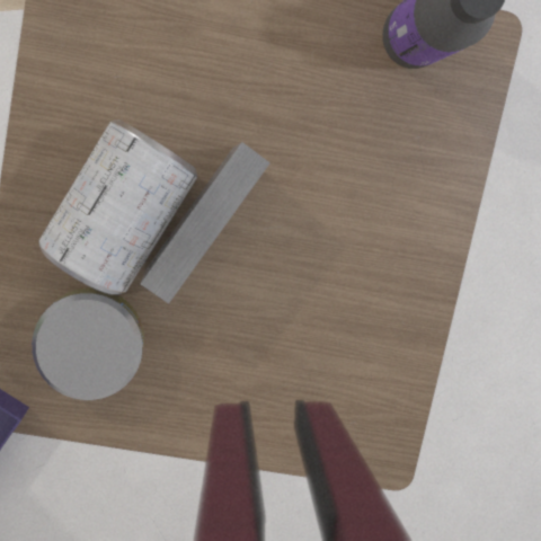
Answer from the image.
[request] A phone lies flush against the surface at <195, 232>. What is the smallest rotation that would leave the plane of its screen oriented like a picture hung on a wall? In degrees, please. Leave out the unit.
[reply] 90
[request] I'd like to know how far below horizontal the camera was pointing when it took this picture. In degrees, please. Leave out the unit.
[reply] 78
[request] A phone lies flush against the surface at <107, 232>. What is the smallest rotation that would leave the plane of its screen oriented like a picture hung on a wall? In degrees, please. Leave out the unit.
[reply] 83
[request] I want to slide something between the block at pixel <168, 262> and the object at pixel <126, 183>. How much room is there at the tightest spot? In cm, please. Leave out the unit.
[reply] 0.5
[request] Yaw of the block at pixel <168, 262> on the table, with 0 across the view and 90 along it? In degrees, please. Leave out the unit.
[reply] 53
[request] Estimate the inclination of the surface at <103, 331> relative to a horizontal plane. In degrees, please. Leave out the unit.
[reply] 0
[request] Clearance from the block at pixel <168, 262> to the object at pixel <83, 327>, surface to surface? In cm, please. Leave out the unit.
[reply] 2.8
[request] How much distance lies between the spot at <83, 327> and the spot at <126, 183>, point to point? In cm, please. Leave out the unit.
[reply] 12.2
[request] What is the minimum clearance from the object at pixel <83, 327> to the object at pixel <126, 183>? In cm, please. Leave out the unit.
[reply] 0.8
